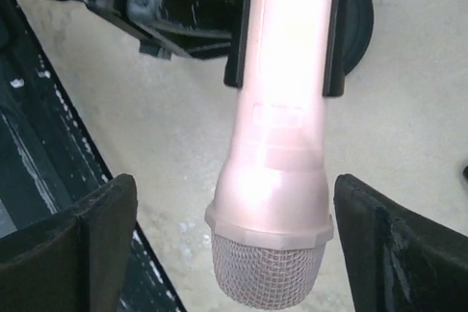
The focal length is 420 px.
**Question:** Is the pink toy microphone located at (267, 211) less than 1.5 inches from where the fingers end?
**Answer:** yep

